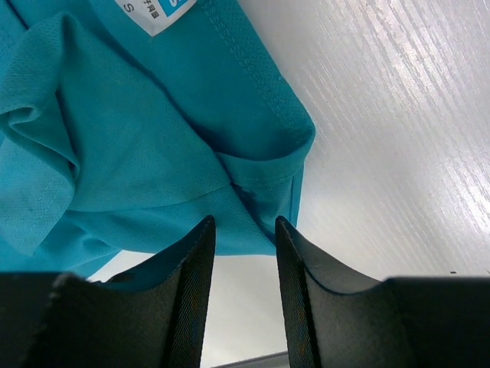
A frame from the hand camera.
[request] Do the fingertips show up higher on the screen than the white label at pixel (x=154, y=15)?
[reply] no
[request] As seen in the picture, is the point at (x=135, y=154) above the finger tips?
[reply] yes
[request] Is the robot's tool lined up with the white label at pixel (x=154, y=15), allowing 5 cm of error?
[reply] no
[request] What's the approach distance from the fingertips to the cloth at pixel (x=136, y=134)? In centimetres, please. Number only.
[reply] 3.0
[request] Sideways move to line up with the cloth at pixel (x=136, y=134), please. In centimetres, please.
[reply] left: 5.4
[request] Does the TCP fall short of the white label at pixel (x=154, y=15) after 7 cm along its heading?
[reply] no
